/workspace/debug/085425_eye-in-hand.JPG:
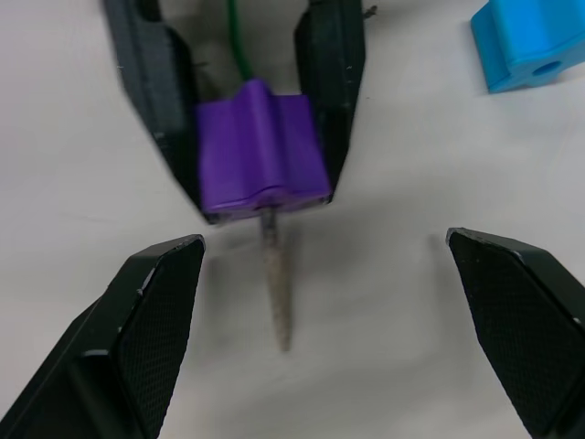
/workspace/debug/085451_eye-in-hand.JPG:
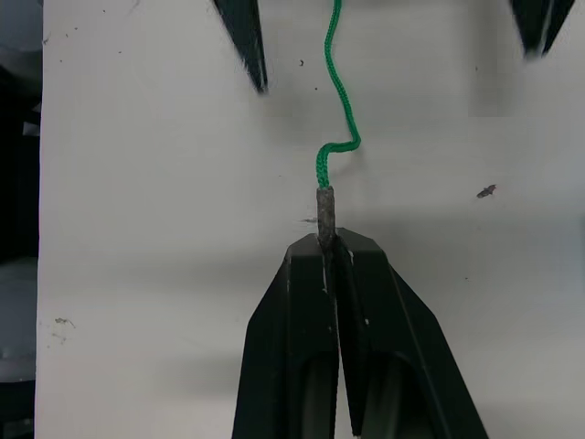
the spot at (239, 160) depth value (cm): 13.1
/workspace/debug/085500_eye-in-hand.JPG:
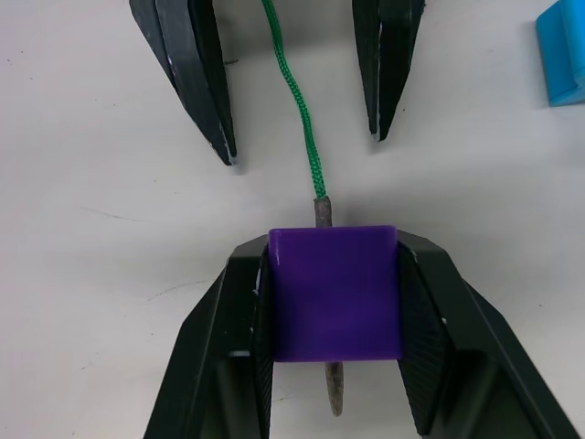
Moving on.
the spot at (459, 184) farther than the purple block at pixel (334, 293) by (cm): 2.9
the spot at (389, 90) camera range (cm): 9.1
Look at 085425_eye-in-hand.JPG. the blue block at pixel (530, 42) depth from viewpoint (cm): 10.2
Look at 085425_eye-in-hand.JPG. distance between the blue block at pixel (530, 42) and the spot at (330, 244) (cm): 8.3
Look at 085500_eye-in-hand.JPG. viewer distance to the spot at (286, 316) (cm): 7.6
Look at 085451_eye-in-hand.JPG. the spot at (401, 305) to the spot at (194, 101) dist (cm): 10.9
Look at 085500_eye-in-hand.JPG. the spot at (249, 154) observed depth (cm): 10.9
